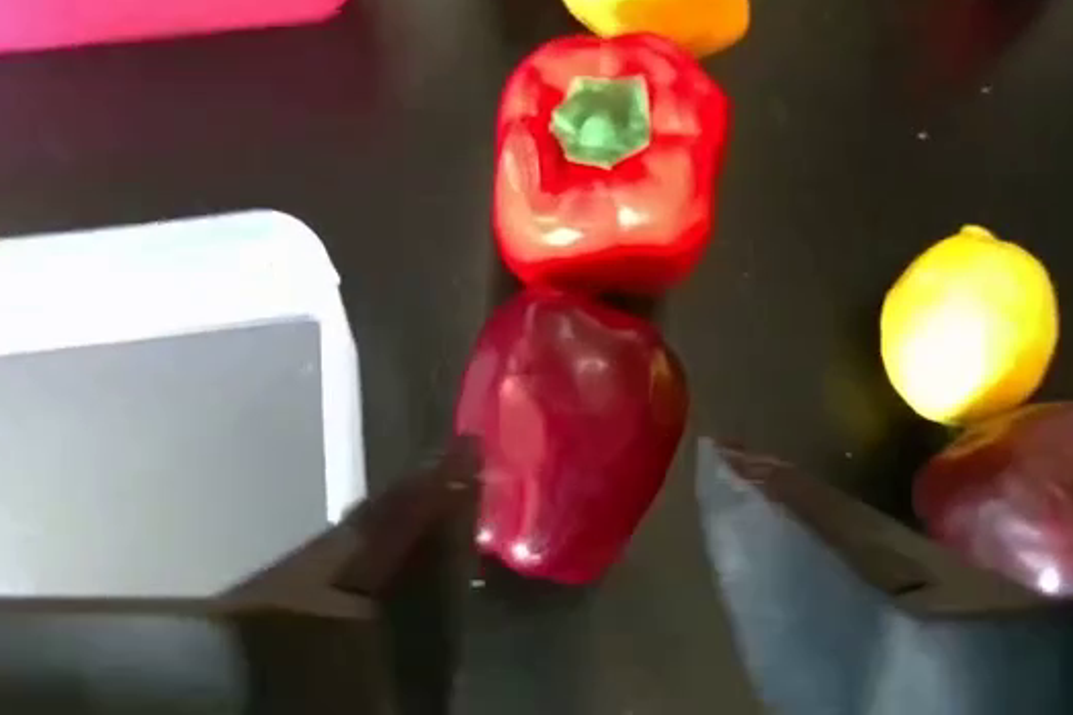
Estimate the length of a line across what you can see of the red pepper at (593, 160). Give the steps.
Physical span: about 6.4 cm
Opposite edges: (498, 155), (717, 168)
Span in the image = sqrt((717 - 498)^2 + (168 - 155)^2) = 219 px
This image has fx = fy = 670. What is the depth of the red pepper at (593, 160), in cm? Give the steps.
Distance from the camera = focal length * physical span / span in the image = 670 * 6.4 / 219 = 19.6 cm
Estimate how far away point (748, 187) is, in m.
0.262
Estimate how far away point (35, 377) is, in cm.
23.6
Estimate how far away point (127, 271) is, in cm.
20.5
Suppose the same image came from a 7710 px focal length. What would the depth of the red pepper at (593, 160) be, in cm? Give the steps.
Distance from the camera = focal length * physical span / span in the image = 7710 * 6.4 / 219 = 225.3 cm
